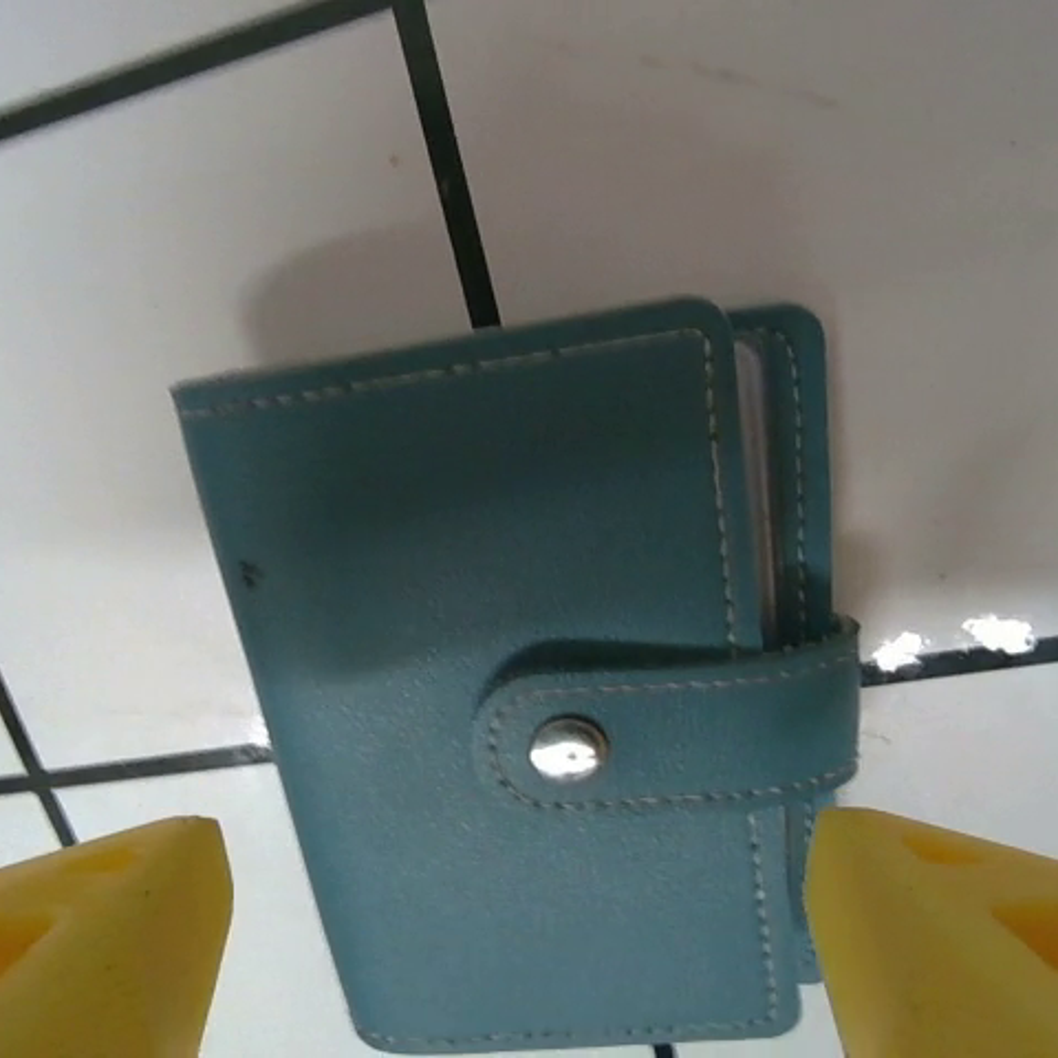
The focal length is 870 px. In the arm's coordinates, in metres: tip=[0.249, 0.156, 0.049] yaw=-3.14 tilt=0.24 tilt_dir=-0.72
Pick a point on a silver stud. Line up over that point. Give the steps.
Silver stud: pixel (565, 752)
Going straight down, the gripper lands at: (540, 769)
Gap right in the picture ≈ 0.003 m
Gap up in the picture ≈ 0.003 m
Picture right, in the arm's axes = (cos(yaw), sin(yaw)) = (cos(-3.14), sin(-3.14)) = (-1.000, -0.002)
Picture up, in the arm's axes = (-sin(yaw), cos(yaw)) = (0.002, -1.000)
Move = gap right × picture right + gap up × picture up = 0.003 × (-1.000, -0.002) + 0.003 × (0.002, -1.000) = (-0.003, -0.003) m
Goal = tip + move = (0.249, 0.156) + (-0.003, -0.003) = (0.246, 0.153) m
Length of the move = √((-0.003)² + (-0.003)²) = 0.004 m
Lined up before moving (within 0.02 m)? 0.004 < 0.02, so yes
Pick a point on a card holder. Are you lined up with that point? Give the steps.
Card holder: pixel (499, 664)
Going straight down, the gripper lands at: (540, 769)
Gap right in the picture ≈ -0.005 m
Gap up in the picture ≈ 0.014 m
Picture right, in the arm's axes = (cos(yaw), sin(yaw)) = (cos(-3.14), sin(-3.14)) = (-1.000, -0.002)
Picture up, in the arm's axes = (-sin(yaw), cos(yaw)) = (0.002, -1.000)
Move = gap right × picture right + gap up × picture up = -0.005 × (-1.000, -0.002) + 0.014 × (0.002, -1.000) = (0.005, -0.014) m
Goal = tip + move = (0.249, 0.156) + (0.005, -0.014) = (0.254, 0.142) m
Length of the move = √(0.005² + (-0.014)²) = 0.015 m
Lined up (within 0.02 m)? 0.015 < 0.02, so yes
